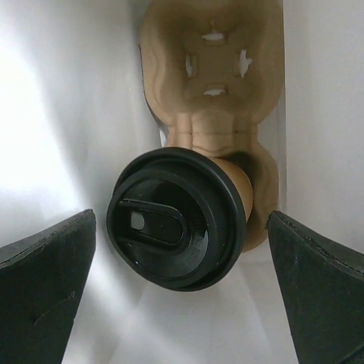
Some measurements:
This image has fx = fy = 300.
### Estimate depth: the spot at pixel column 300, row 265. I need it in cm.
about 10.4 centimetres

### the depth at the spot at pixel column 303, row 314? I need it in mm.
about 102 millimetres

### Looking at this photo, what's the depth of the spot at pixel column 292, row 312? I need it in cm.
about 11.2 centimetres

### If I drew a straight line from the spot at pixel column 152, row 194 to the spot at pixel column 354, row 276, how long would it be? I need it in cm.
about 9.2 centimetres

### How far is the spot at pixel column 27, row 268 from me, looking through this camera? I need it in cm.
about 9.0 centimetres

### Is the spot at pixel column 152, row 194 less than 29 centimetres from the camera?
yes

